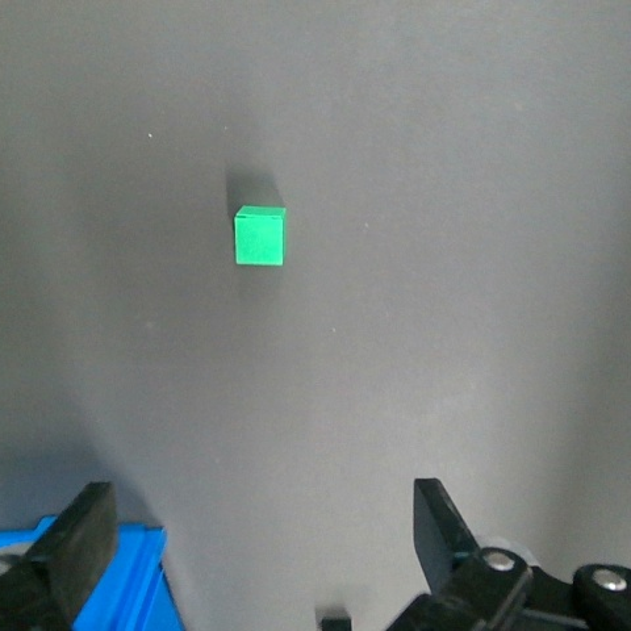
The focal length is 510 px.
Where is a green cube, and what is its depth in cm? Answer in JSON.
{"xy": [260, 224], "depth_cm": 37.6}
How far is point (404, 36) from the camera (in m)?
0.348
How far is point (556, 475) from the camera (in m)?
0.501
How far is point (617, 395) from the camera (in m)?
0.459
